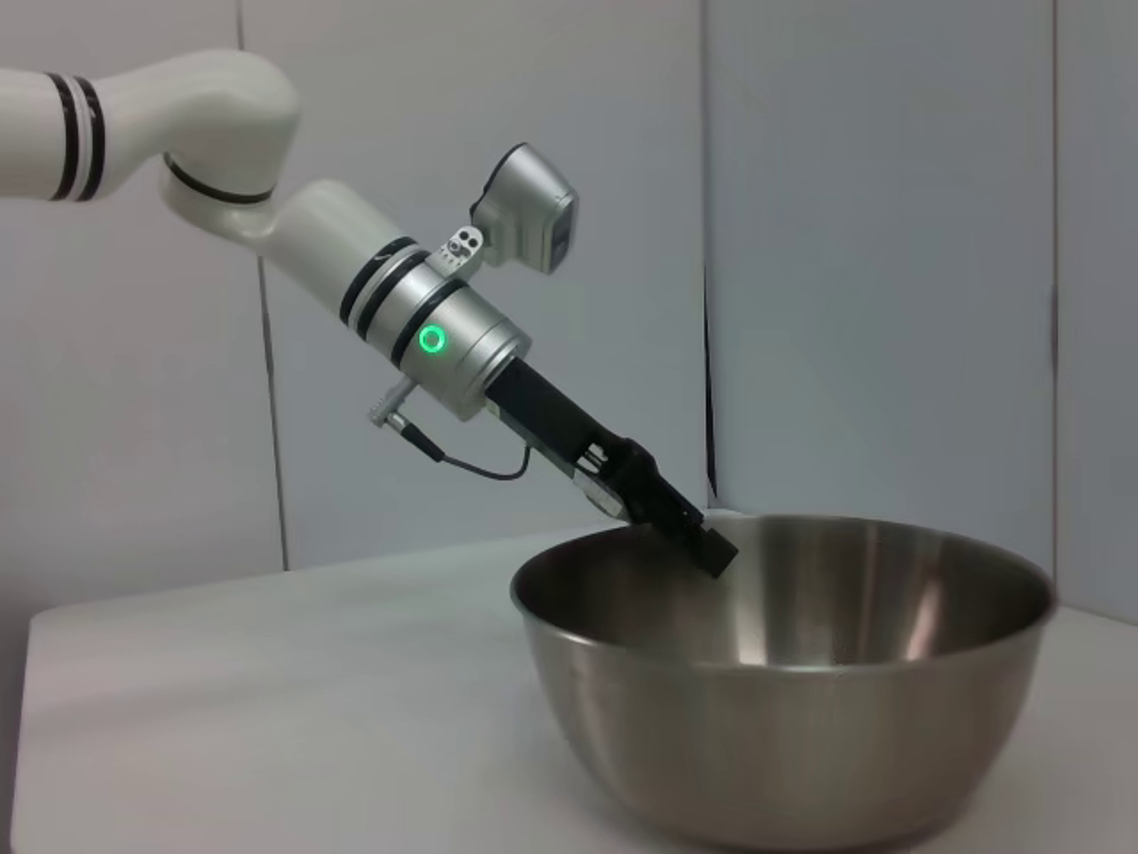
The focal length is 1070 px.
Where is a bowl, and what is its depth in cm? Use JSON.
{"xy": [820, 698], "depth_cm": 36.2}
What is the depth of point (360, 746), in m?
0.523
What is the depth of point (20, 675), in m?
0.784
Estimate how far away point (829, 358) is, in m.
0.880
